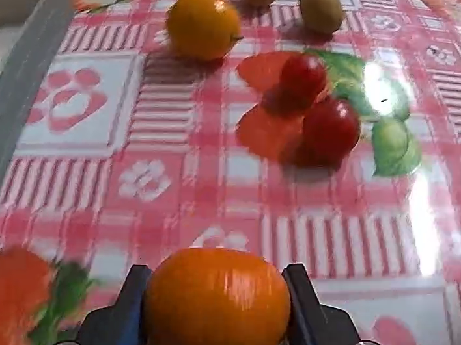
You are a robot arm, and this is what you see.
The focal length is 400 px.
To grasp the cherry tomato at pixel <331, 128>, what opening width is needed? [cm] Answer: 2.2 cm
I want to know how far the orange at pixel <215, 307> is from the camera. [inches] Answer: 3.6 in
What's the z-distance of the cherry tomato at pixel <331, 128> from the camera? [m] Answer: 0.146 m
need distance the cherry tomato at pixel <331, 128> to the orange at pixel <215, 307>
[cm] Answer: 8.5 cm
